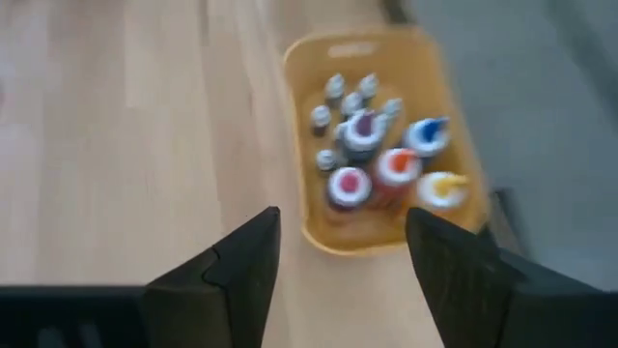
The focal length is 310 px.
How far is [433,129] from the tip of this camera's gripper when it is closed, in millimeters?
156

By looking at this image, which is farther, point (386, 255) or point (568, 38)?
point (568, 38)

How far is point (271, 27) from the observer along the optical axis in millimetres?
388

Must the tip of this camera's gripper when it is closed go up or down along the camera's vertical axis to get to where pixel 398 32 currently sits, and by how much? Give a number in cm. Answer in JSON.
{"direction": "up", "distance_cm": 14.8}

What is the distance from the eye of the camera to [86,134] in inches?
13.65

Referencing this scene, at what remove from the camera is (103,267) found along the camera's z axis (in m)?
0.30

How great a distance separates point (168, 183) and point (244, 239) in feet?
0.92

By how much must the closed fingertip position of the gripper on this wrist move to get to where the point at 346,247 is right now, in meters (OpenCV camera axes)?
(0.025, 0.055, 0.189)

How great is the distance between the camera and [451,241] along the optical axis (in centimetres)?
7.7

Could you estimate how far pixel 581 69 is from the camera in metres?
1.27

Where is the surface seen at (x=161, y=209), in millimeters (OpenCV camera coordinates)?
(-151, 40, 320)

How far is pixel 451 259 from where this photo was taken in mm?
75

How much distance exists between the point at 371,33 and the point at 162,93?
0.24 metres

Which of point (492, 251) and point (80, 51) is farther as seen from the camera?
point (80, 51)

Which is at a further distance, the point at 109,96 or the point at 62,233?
the point at 109,96

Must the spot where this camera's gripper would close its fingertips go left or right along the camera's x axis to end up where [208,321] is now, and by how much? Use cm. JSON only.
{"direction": "left", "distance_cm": 3.0}

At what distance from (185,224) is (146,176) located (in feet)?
0.23

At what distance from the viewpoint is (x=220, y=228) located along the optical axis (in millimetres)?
314

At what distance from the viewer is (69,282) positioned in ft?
0.98

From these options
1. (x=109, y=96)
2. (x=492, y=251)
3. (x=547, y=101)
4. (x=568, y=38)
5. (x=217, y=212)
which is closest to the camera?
(x=492, y=251)

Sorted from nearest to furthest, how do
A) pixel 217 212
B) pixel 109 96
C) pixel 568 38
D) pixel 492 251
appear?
pixel 492 251 < pixel 217 212 < pixel 109 96 < pixel 568 38

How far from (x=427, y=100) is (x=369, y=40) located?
0.08 m

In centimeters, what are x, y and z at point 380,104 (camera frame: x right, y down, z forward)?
(7.9, -7.2, 34.2)

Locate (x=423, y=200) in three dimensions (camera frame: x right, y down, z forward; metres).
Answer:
(0.086, 0.022, 0.233)

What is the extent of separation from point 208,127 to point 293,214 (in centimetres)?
13.7

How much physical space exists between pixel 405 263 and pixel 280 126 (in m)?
0.19

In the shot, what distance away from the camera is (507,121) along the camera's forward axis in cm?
120.8
